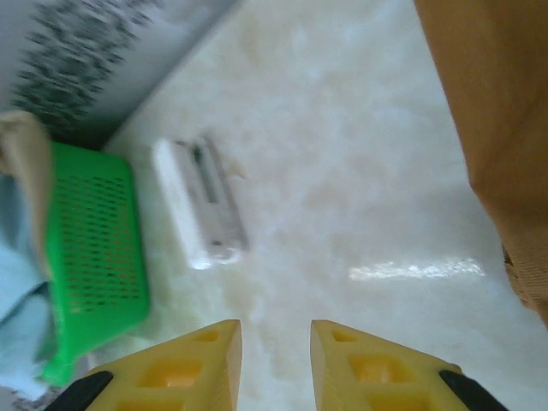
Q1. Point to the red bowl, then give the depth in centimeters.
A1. Red bowl not found

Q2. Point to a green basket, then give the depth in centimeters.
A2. [94, 248], 33 cm

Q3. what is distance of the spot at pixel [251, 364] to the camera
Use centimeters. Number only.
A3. 26

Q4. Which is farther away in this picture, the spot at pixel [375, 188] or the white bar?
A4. white bar

